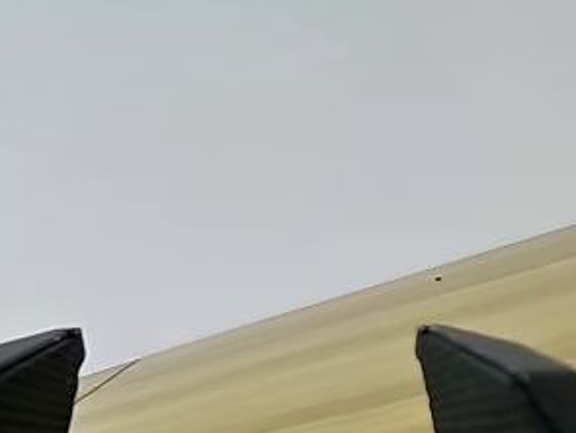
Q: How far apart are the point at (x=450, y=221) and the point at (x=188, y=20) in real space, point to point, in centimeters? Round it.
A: Estimated: 33 cm.
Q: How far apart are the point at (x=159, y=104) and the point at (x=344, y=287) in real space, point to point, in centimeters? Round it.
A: Estimated: 28 cm.
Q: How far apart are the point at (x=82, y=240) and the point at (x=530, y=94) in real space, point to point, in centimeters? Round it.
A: Estimated: 48 cm.
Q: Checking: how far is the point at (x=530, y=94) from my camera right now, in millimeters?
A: Around 599 mm.
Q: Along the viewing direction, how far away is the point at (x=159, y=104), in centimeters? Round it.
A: Roughly 62 cm from the viewpoint.
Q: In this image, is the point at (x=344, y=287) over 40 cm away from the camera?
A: yes
